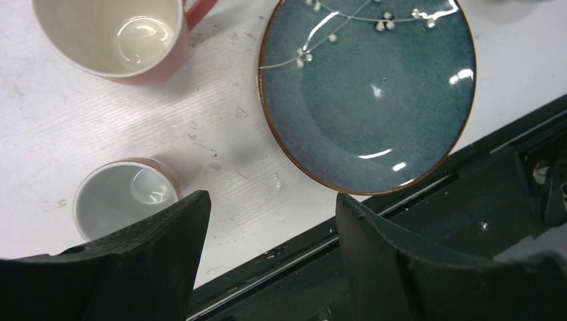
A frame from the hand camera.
Operator: The pink mug's position minus the fingertip position, in camera axes x forward, y left, z up, units of inches: what is it?
Robot: (4.3, 5.5, 5.1)
